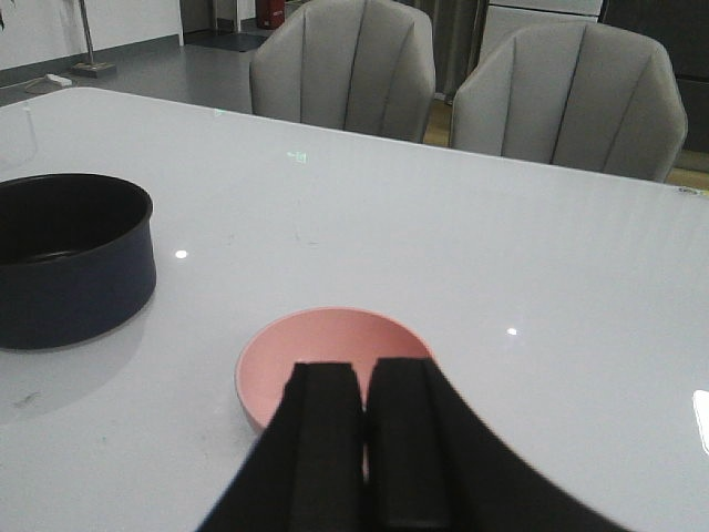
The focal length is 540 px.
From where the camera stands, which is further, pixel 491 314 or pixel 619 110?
pixel 619 110

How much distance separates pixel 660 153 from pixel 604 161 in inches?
4.82

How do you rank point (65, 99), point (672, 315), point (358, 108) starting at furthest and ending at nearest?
point (358, 108) > point (65, 99) > point (672, 315)

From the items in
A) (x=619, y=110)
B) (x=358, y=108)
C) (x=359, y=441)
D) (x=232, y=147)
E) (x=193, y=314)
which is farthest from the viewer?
(x=358, y=108)

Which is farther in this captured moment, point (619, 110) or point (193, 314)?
point (619, 110)

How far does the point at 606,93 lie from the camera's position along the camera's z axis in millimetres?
1172

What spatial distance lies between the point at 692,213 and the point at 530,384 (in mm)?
468

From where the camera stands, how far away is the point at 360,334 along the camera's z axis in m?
0.428

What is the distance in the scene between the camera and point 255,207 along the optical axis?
2.267 feet

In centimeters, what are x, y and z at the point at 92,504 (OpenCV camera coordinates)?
(-15.7, 15.2, 33.4)

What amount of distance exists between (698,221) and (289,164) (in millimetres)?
569

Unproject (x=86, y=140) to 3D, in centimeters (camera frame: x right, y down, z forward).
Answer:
(-41.3, -17.7, 86.1)

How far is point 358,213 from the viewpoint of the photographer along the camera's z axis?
696 mm

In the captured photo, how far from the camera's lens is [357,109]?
1397 millimetres

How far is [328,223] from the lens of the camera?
2.190 ft

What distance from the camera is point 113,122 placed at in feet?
3.074

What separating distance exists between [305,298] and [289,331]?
0.120m

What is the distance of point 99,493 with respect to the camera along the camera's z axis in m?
0.340

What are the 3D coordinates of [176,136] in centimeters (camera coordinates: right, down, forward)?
(-28.5, -19.1, 89.7)

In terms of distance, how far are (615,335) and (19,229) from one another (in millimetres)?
568

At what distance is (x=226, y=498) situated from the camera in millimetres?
73

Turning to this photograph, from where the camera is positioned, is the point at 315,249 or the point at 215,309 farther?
the point at 315,249

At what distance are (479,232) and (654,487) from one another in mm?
356
